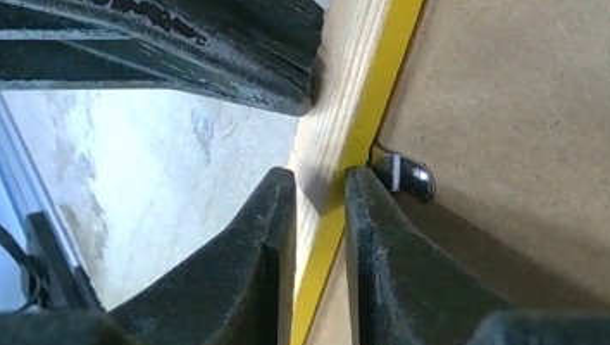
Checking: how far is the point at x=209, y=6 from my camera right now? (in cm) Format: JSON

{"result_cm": 13.6}

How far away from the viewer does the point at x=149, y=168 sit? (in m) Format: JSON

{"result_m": 0.300}

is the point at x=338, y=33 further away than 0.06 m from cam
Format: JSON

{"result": true}

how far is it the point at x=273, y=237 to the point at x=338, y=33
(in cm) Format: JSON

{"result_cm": 4.7}

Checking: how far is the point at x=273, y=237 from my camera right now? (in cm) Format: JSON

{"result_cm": 10.6}

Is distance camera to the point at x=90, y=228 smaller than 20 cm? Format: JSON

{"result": false}

